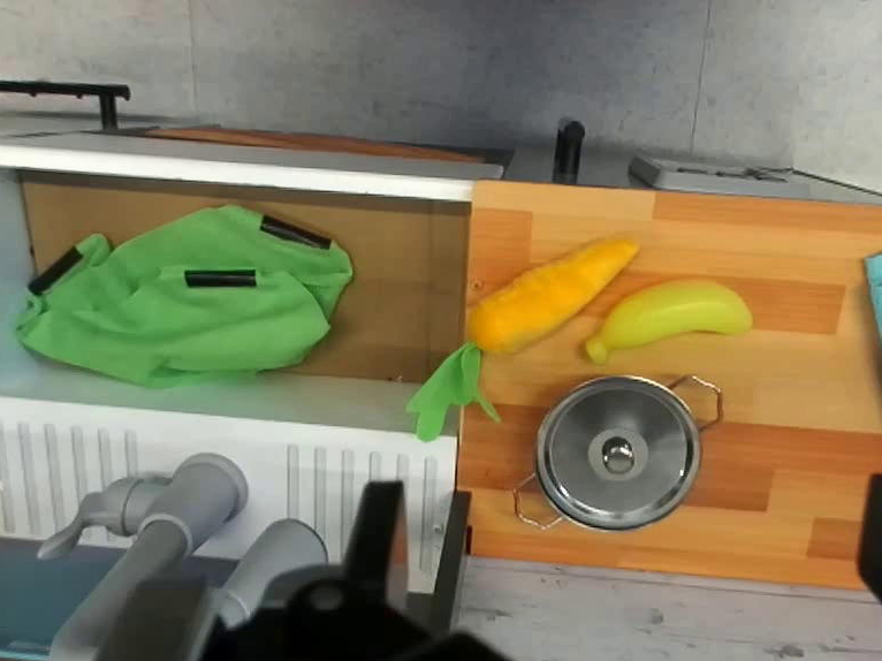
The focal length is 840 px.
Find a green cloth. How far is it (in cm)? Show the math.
Pixel: (183, 298)
Endpoints: (16, 322), (352, 272)
Span in the image = √((352 - 16)² + (322 - 272)²) = 340 px
Actual span ≈ 24.2 cm
Distance from the camera = focal length × actual span / span in the image = 840 × 24.2 / 340 = 59.8 cm
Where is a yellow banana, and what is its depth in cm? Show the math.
Pixel: (674, 318)
Endpoints: (597, 329), (743, 300)
Span in the image = √((743 - 597)² + (329 - 300)²) = 149 px
Actual span ≈ 8.5 cm
Distance from the camera = focal length × actual span / span in the image = 840 × 8.5 / 149 = 47.9 cm
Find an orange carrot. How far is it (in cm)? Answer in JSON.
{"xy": [553, 298], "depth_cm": 48.3}
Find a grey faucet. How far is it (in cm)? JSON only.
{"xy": [211, 488], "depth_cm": 53.4}
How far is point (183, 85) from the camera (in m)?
1.011
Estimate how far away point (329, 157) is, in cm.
54.1
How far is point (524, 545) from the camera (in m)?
0.568
